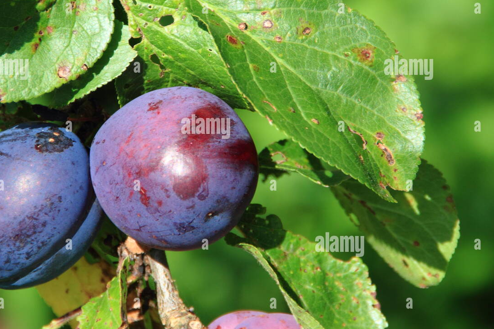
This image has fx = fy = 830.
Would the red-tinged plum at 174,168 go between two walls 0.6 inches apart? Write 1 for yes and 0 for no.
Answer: 0
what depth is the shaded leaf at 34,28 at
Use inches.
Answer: The shaded leaf at 34,28 has a depth from the camera of 7.4 inches.
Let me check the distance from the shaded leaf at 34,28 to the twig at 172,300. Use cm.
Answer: Straight-line distance, the shaded leaf at 34,28 to the twig at 172,300: 7.3 centimeters.
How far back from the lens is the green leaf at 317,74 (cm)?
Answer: Measured from the camera, the green leaf at 317,74 is 19.1 centimeters away.
